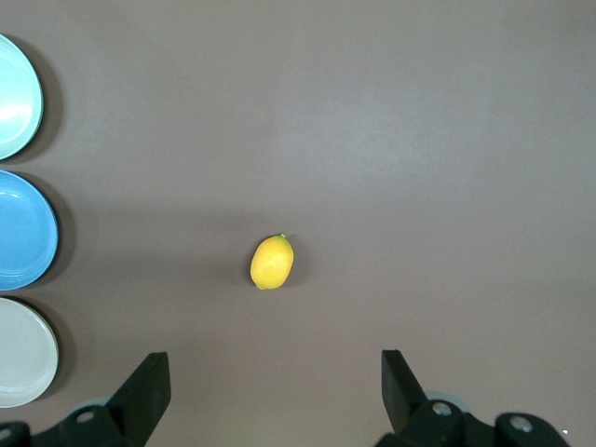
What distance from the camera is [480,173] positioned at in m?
0.58

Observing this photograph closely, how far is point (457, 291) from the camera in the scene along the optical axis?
23.93 inches

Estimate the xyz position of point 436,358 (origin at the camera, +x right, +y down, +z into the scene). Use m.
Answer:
(0.238, 0.235, 0.627)

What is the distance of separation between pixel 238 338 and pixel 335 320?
171 mm

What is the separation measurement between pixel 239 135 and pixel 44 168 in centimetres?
32.6

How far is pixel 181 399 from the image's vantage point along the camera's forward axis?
2.101 feet

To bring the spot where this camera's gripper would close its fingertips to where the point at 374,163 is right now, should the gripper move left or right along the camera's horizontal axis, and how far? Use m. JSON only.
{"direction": "right", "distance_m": 0.130}

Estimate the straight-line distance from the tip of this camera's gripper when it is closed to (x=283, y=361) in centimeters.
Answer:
50.0

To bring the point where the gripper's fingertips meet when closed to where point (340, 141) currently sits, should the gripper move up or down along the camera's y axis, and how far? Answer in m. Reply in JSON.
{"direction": "up", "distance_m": 0.193}

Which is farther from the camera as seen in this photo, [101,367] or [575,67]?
[101,367]

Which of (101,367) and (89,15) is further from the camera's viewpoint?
(101,367)

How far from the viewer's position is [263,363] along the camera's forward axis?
631mm

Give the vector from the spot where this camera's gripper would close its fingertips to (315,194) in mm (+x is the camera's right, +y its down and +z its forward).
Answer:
(35, -110, 422)

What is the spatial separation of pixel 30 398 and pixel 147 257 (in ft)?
1.07

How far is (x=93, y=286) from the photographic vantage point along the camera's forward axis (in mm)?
613

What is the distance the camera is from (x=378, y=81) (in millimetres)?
556

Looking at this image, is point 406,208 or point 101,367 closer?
point 406,208

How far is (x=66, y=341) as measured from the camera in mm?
628

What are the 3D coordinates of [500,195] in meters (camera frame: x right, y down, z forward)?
(0.325, -0.049, 0.582)

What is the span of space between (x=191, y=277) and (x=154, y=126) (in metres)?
0.25

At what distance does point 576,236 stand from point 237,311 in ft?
1.91

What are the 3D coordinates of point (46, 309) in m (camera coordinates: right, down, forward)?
(-0.442, 0.147, 0.620)

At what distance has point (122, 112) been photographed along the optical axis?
568mm

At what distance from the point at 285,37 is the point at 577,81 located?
0.46 m

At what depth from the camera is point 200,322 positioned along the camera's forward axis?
620mm
